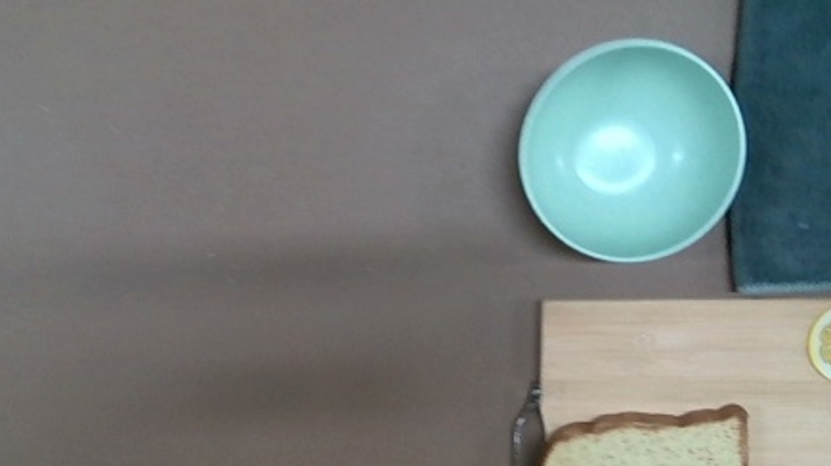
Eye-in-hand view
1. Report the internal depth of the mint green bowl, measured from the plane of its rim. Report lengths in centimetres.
4.0 cm
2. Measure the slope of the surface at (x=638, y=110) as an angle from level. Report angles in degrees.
23 degrees
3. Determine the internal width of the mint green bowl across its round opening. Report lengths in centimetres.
12.5 cm
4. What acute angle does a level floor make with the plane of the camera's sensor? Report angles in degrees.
6 degrees
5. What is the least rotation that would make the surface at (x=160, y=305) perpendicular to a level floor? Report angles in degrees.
90 degrees
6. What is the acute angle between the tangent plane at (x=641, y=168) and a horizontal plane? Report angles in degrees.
11 degrees
